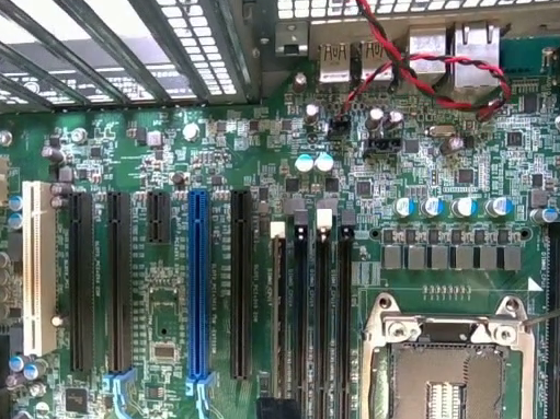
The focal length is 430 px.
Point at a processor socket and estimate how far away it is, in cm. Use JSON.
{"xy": [446, 403], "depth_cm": 20.0}
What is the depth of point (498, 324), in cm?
19.2
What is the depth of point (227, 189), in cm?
21.2
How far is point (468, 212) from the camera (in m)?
0.190
